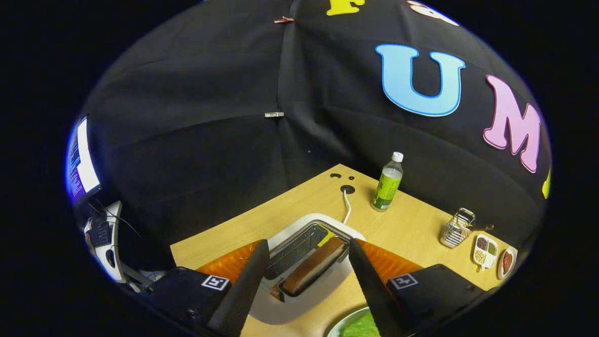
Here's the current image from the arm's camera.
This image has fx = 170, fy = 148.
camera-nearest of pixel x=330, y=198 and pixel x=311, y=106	Pixel x=330, y=198
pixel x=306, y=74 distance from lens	67 cm
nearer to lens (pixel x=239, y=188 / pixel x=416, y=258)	Pixel x=416, y=258
